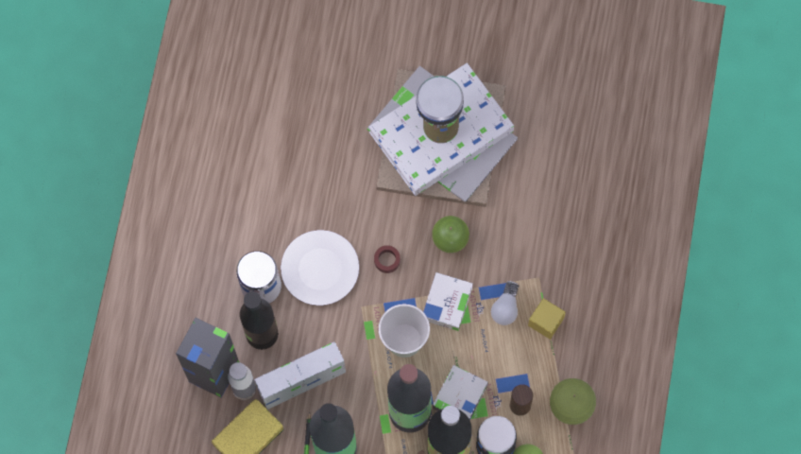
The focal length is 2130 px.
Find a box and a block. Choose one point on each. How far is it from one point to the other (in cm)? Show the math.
Box: at (207, 357), depth ≈ 367.6 cm
Block: at (546, 319), depth ≈ 385.8 cm
Offset in the image plane ≈ 59.9 cm
Depth offset = 385.8 − 367.6 = 18.2 cm
Total distance = √(offset in the image plane² + depth offset²) = √(59.9² + 18.2²) = 62.6 cm
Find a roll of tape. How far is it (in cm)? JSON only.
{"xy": [386, 268], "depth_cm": 392.3}
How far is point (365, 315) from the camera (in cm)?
391.4
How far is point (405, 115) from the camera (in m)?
3.968
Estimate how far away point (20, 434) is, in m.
4.543
